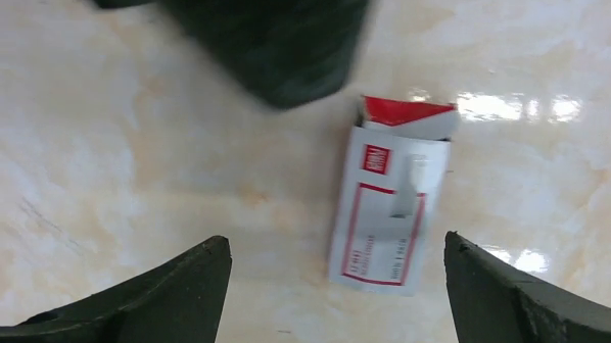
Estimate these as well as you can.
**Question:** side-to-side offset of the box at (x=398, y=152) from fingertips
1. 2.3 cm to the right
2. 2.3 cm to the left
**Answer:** 1. 2.3 cm to the right

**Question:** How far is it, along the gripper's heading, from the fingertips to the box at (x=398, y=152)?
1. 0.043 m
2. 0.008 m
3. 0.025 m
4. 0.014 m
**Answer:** 3. 0.025 m

